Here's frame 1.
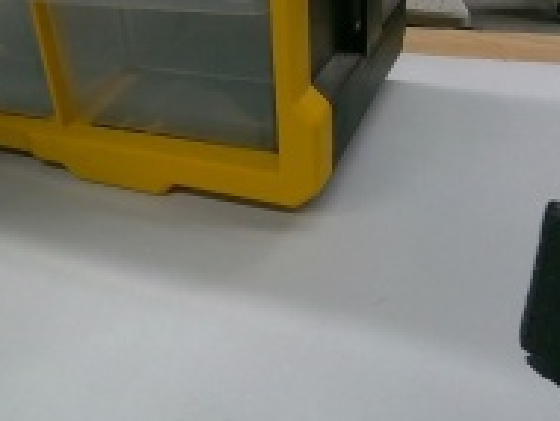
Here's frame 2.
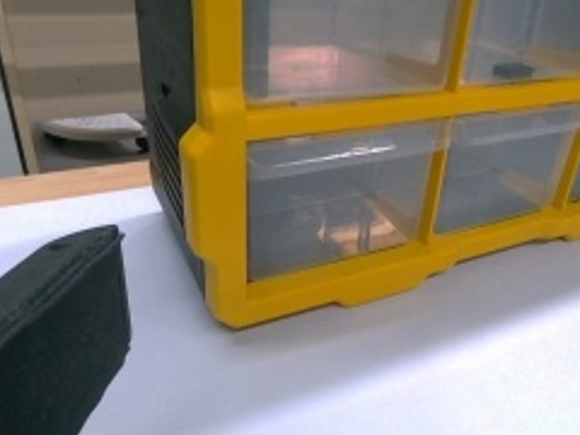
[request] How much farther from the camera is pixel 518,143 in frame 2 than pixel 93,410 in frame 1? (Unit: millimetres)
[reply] 119 mm
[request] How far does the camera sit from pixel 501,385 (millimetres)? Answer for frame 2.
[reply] 254 mm
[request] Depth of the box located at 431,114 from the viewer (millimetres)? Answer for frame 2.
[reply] 268 mm
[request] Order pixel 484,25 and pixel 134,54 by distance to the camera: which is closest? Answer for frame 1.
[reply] pixel 134,54
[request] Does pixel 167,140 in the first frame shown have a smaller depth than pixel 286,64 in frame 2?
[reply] no
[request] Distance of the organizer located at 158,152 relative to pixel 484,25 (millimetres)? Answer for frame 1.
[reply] 1817 mm
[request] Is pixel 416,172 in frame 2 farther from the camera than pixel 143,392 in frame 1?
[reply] yes
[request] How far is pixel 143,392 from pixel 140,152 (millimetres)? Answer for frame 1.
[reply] 120 mm
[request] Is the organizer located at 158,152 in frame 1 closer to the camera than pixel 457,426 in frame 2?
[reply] no
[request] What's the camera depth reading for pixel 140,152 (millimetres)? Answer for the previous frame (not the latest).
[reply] 288 mm
